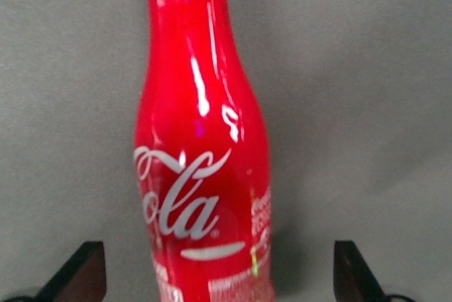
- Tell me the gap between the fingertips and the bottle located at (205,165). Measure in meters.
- 0.049 meters
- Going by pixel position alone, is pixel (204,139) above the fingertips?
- yes
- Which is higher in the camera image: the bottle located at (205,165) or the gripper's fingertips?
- the bottle located at (205,165)
